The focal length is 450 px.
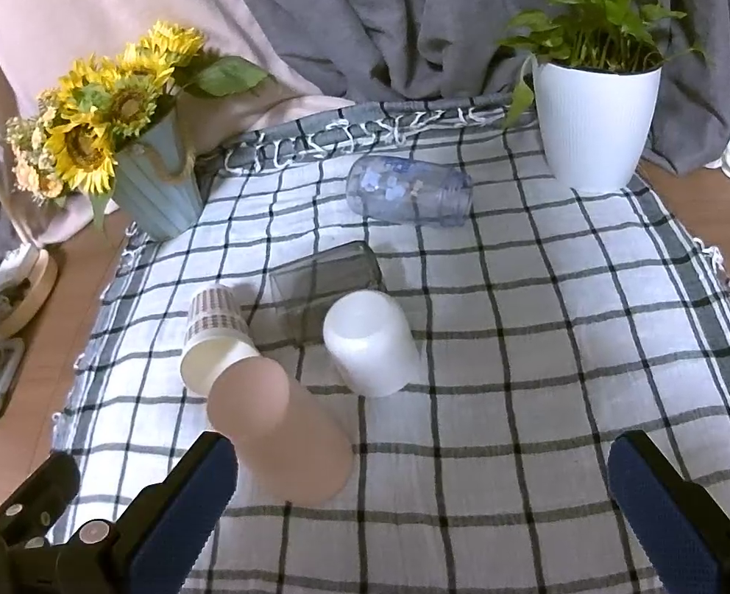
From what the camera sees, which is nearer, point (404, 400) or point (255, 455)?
point (255, 455)

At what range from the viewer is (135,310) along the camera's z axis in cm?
51.4

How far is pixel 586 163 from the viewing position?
432mm

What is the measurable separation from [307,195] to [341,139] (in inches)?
4.36

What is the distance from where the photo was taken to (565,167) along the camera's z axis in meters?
0.46

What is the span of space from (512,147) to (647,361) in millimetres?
341

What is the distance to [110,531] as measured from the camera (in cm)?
7.2

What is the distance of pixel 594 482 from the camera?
267mm

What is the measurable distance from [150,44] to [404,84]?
13.61 inches

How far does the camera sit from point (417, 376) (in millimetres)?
364

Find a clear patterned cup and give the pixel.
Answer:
(408, 189)

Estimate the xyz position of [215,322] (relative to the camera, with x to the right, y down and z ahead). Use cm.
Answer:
(-12.9, 2.1, 37.4)

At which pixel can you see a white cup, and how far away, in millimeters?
[371, 343], 322 millimeters

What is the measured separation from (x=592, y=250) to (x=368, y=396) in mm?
257

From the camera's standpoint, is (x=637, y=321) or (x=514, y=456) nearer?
(x=514, y=456)

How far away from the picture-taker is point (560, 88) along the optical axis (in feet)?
1.24

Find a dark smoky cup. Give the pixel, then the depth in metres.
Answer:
[327, 277], 0.466 metres

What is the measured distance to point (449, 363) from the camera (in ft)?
1.20

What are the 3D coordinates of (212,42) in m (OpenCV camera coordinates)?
(-0.218, -0.343, 0.524)

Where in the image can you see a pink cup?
(282, 432)

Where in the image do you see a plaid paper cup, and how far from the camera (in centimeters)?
[216,336], 35.6 centimeters
